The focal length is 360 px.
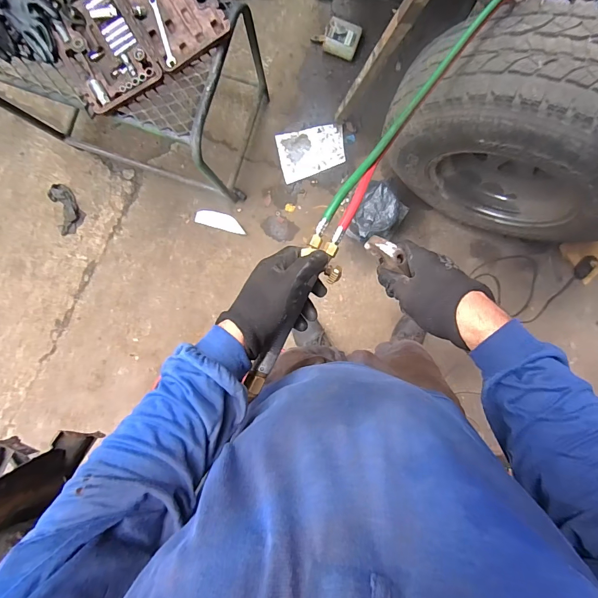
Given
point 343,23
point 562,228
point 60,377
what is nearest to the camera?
point 562,228

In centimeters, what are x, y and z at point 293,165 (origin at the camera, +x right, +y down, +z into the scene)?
(-2.2, -52.3, 139.9)

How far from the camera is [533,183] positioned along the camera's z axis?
1.085 m

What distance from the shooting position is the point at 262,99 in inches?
54.77

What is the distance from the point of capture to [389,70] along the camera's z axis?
52.67 inches

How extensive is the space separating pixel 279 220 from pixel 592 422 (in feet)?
3.990

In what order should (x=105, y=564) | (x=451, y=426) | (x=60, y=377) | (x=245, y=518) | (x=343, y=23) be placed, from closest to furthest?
(x=245, y=518), (x=105, y=564), (x=451, y=426), (x=343, y=23), (x=60, y=377)

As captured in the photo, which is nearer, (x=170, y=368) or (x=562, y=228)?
(x=170, y=368)

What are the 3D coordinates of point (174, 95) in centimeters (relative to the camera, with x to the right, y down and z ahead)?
(-31.8, -52.2, 91.9)

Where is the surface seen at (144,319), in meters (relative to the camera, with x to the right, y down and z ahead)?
(-0.619, 0.079, 1.460)

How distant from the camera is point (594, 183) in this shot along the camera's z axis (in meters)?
0.768

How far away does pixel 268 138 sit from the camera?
1.396 m

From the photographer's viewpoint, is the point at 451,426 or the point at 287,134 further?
the point at 287,134

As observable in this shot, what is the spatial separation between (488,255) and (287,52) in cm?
113.0

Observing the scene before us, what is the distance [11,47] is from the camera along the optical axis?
0.917m

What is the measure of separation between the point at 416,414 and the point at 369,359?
291 millimetres

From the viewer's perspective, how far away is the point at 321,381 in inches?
15.69

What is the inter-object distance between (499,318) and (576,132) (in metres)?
0.563

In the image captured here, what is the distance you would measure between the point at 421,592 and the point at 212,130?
1526 mm

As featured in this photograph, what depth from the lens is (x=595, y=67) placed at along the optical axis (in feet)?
2.049

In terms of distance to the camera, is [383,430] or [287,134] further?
[287,134]

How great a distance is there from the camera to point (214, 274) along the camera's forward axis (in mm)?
1400

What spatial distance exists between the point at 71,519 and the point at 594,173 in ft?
3.306
